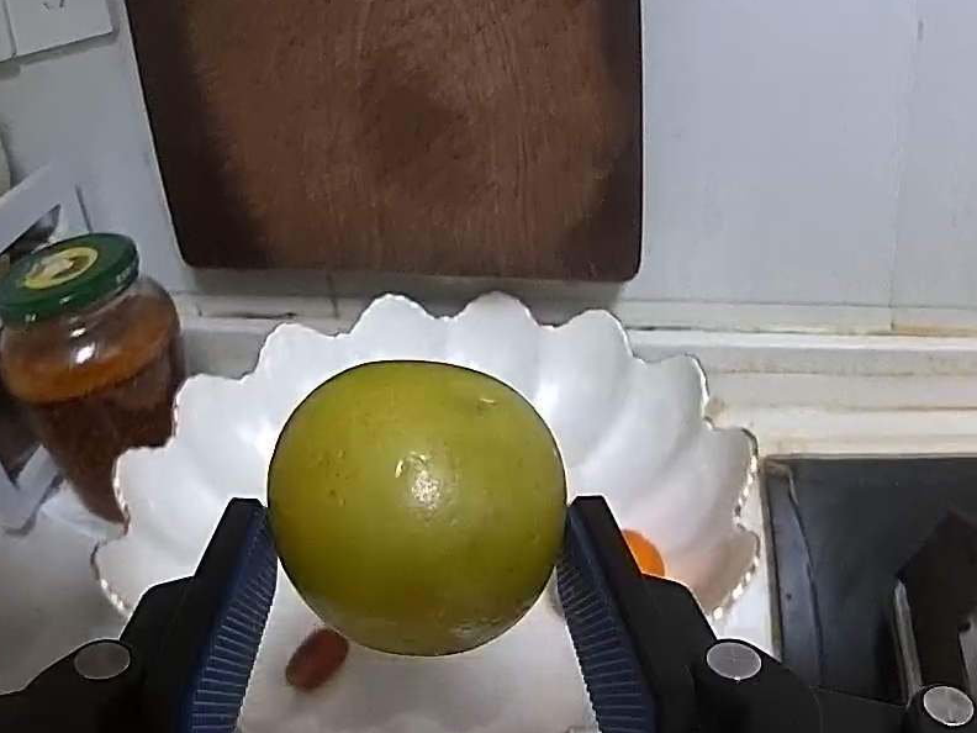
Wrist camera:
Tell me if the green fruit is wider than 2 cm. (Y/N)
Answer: Y
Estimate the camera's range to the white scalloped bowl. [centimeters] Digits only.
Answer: 37.7
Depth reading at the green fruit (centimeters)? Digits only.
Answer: 10.2
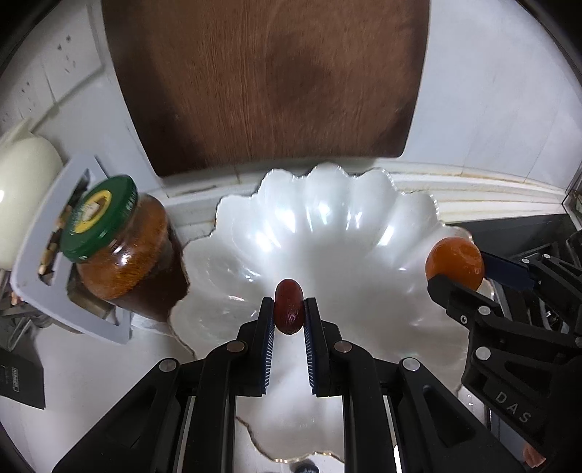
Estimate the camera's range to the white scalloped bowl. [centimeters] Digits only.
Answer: 25.2
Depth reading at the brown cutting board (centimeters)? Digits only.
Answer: 13.8
